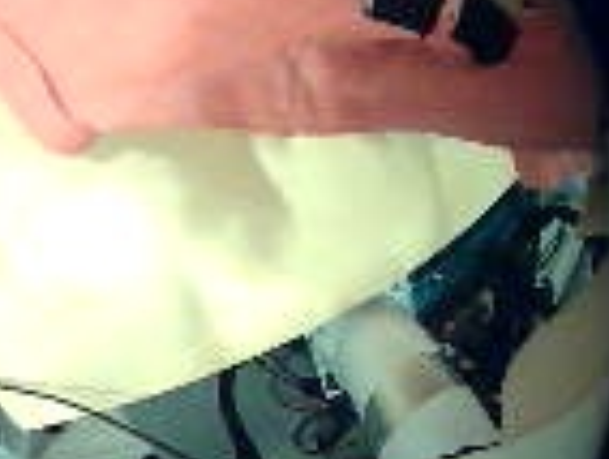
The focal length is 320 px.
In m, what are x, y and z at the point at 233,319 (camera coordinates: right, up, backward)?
(-0.059, -0.082, -0.301)

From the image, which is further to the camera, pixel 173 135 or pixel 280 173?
pixel 280 173

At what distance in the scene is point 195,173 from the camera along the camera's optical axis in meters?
0.247

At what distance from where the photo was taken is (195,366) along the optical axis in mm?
304

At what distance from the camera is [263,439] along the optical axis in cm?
73.9

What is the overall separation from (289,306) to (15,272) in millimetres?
260

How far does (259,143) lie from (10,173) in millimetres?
204

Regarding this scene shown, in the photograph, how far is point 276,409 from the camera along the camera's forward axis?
27.85 inches

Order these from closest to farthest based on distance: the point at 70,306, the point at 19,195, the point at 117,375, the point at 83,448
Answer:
the point at 19,195, the point at 70,306, the point at 117,375, the point at 83,448

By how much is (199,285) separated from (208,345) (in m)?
0.067

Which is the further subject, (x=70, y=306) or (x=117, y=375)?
(x=117, y=375)

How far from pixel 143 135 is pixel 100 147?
0.114 ft

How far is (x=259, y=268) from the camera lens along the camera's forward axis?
29.4cm

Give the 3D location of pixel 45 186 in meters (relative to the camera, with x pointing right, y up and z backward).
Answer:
(-0.191, 0.041, -0.197)

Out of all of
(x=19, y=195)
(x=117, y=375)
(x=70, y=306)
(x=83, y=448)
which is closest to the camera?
(x=19, y=195)

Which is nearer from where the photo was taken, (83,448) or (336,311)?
(336,311)

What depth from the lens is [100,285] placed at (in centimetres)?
24.1

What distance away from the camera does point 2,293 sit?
0.659ft

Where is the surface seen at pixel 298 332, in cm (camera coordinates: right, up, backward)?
(-0.1, -9.6, -33.2)

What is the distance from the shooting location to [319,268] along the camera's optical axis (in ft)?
1.040

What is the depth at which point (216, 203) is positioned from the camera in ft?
0.856

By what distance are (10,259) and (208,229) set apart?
18.1 cm

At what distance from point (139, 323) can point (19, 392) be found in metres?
0.177
